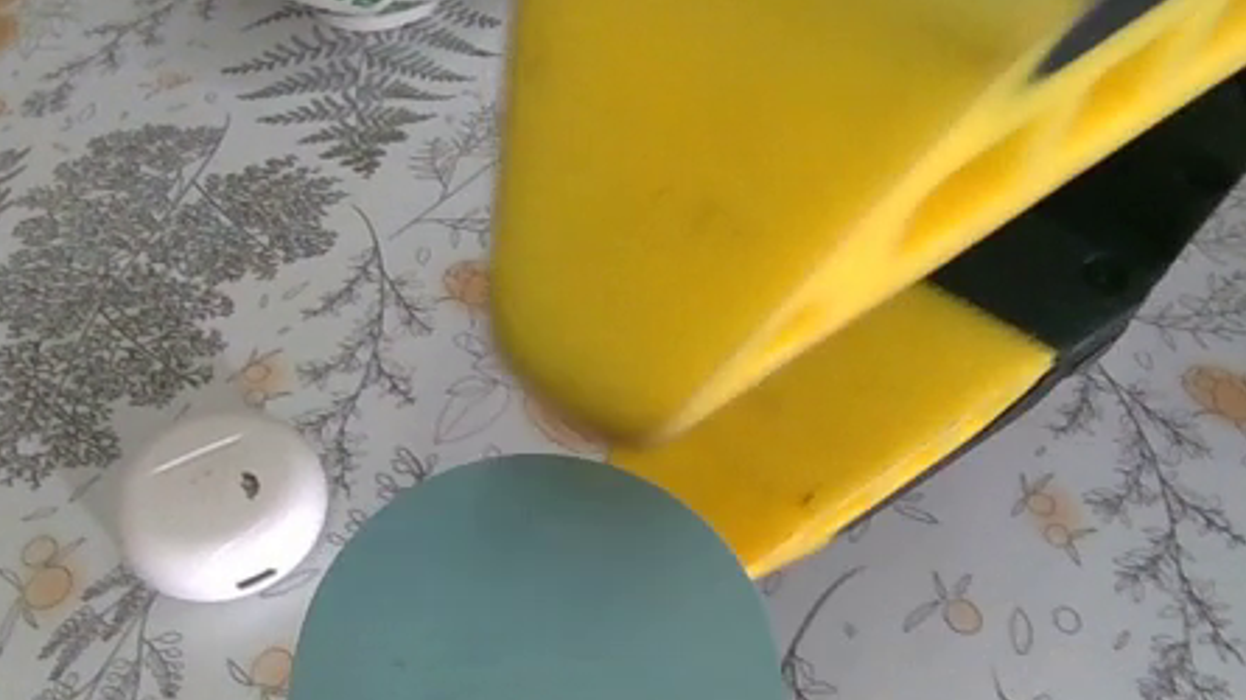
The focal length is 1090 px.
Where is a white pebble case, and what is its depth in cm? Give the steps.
Pixel: (214, 508)
Endpoints: (116, 505), (329, 505)
Size in pixels = 329 - 116 = 213 px
True size ≈ 4.7 cm
Distance = focal length * true size / size in pixels = 1090 * 4.7 / 213 = 24.1 cm
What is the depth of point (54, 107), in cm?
38.8
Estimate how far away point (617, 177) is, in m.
0.07
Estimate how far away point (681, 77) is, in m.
0.06
